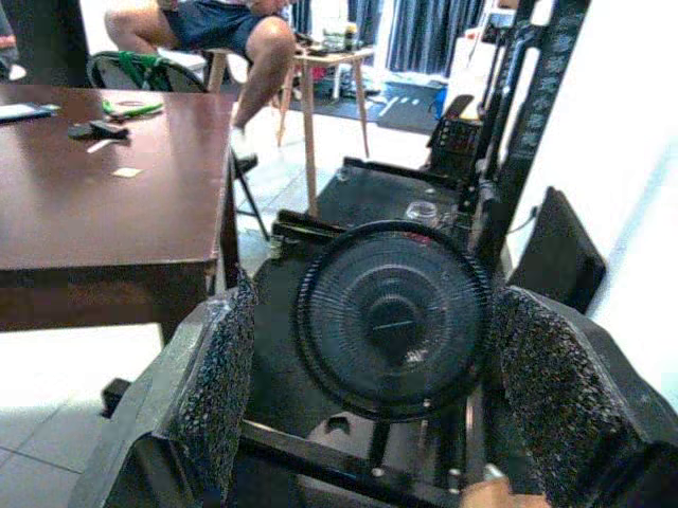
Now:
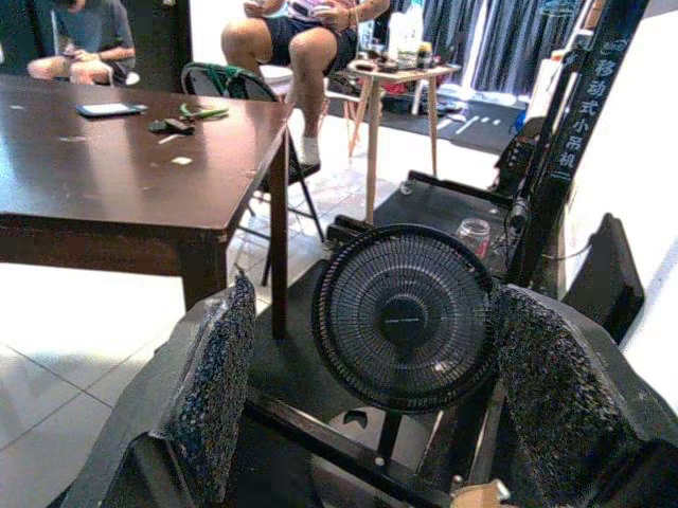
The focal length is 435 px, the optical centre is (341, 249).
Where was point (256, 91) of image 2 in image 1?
[181, 82]
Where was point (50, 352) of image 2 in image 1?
out of view
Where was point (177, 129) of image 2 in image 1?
[107, 133]
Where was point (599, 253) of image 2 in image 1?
[548, 226]
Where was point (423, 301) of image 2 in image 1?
[413, 301]
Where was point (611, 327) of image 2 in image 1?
[574, 299]
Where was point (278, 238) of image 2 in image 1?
[228, 244]
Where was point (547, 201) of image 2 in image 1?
[513, 182]
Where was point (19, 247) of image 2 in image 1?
out of view
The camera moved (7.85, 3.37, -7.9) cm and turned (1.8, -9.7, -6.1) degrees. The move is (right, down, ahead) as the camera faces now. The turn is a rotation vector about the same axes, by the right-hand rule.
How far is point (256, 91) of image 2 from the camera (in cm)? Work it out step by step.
Same point in image 1: (181, 82)
Lens distortion: small
Corrected for the turn = (181, 82) rotated by (-1.8, 9.7, 6.1) degrees = (278, 93)
Parallax in x = 278 - 256 = 22 px
Pixels from centre = 278 - 341 = -63 px
Depth = (focal length * move right - pixels from centre * move ahead) / parallax = (435 * 7.85 - (-63) * (-7.9)) / 22 = (3414.75 - 497.7) / 22 = 2917.05 / 22 = 132.6 cm
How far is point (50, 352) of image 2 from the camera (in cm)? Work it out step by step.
Same point in image 1: out of view, so can't triangulate
Estimated depth ≈ 120.8 cm
